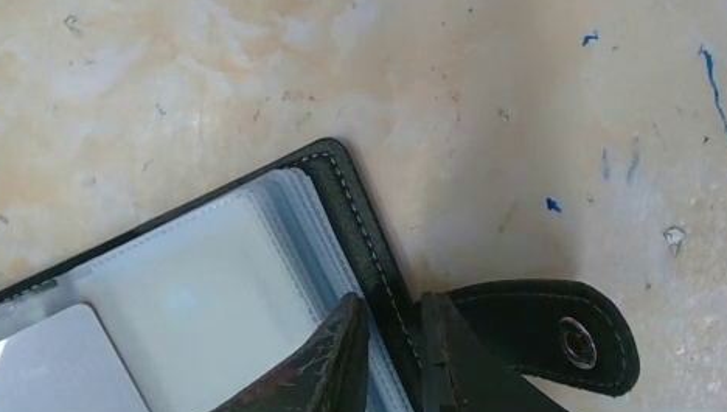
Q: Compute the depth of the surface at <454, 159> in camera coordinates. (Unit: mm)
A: 147
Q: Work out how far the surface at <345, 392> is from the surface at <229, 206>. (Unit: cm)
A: 7.2
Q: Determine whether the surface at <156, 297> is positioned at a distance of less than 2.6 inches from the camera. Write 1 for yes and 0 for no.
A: 0
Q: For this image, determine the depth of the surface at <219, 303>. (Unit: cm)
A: 16.0
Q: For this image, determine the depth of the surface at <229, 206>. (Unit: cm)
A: 15.9
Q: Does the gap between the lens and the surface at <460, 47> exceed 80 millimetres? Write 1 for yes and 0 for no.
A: 1
